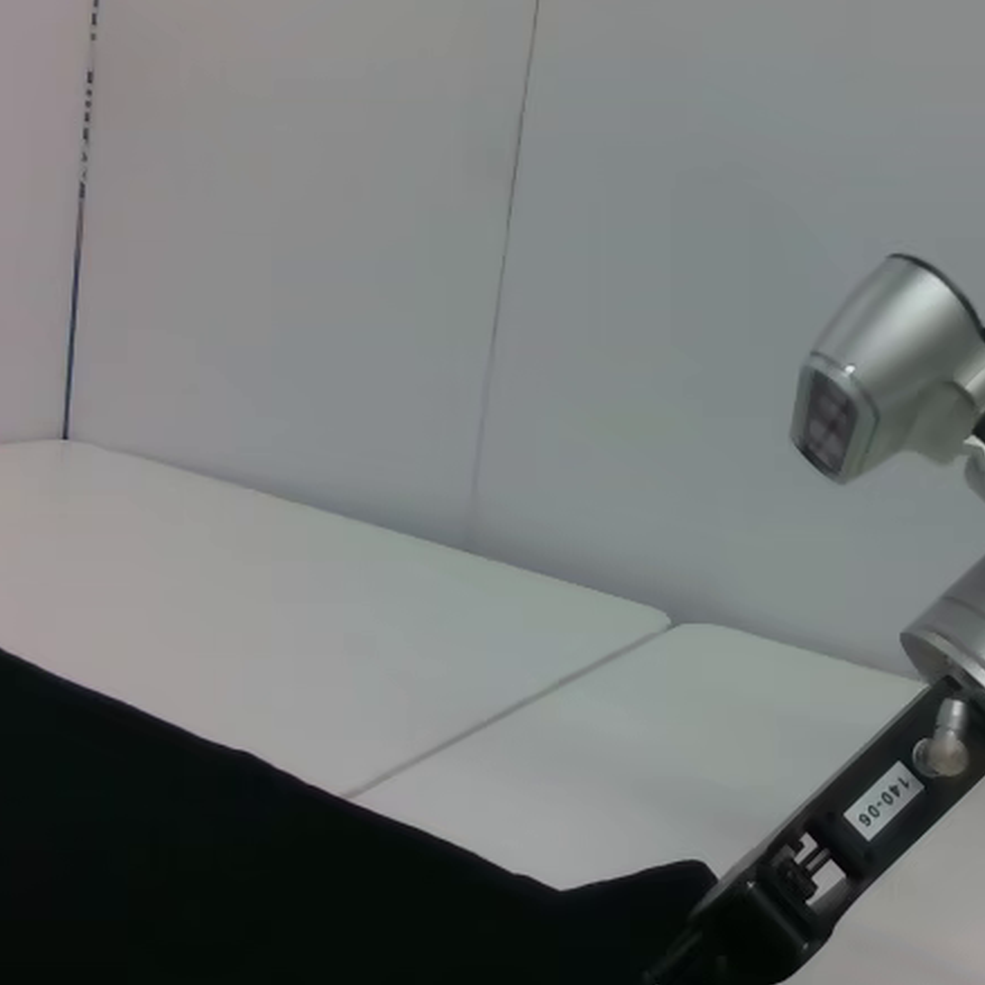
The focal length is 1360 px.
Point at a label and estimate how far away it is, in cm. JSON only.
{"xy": [876, 811], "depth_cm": 40.3}
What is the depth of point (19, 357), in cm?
110.6
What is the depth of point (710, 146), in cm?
89.8
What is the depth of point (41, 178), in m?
1.091
